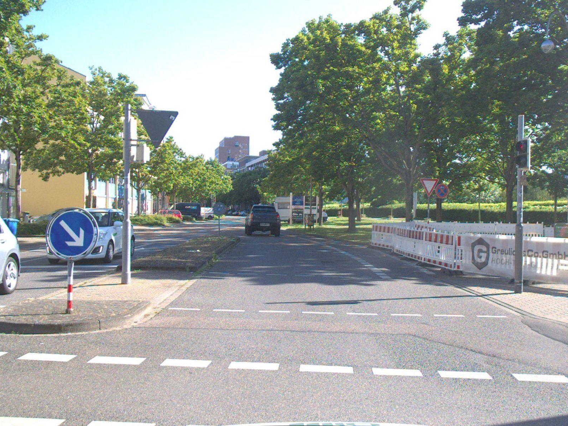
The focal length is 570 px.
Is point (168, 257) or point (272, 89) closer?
point (168, 257)

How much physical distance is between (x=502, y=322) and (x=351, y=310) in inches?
88.1

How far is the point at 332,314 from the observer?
8.65 metres

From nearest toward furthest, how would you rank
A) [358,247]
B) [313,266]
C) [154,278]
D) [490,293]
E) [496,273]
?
[490,293]
[154,278]
[496,273]
[313,266]
[358,247]

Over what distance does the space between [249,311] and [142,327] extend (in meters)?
1.89

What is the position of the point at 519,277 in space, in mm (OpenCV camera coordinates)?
(4839, 1266, 11617)

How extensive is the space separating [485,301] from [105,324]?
21.0ft

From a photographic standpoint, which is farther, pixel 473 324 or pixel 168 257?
pixel 168 257

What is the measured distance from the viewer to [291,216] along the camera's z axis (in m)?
57.8

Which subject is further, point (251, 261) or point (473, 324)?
point (251, 261)

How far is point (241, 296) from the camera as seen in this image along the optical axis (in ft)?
33.6

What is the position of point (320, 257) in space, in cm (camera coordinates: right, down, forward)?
(121, 138, 1883)

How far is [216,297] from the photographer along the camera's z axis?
1015cm

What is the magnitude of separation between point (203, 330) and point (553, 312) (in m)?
5.43

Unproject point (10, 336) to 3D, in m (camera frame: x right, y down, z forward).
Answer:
(-3.37, 1.44, 7.20)

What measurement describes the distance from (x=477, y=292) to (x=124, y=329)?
23.2ft

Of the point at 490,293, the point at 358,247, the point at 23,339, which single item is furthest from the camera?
the point at 358,247

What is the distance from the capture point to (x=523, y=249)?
1159 cm

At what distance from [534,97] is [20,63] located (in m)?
21.9

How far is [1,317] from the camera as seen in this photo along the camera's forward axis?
7.34 meters

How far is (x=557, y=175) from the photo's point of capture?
38.7m

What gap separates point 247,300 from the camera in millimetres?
9734

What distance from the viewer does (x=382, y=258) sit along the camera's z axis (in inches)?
749
